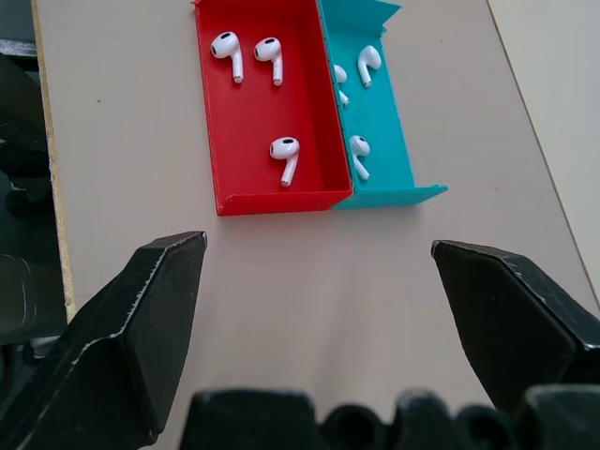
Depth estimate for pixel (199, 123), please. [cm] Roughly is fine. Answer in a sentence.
Pixel (199, 123) sits 22 centimetres from the camera.
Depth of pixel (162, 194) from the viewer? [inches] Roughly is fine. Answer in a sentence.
From the viewpoint of this photo, pixel (162, 194) is 8 inches away.
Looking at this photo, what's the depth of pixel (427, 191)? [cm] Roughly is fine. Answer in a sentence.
The z-distance from the camera to pixel (427, 191) is 24 centimetres.
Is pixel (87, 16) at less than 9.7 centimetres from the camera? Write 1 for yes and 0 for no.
0
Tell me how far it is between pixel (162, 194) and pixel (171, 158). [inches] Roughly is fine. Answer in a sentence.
In the real scene, pixel (162, 194) and pixel (171, 158) are separated by 1 inch, point to point.
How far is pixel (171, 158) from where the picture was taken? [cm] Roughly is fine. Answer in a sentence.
Relative to the camera, pixel (171, 158) sits at a depth of 21 centimetres.
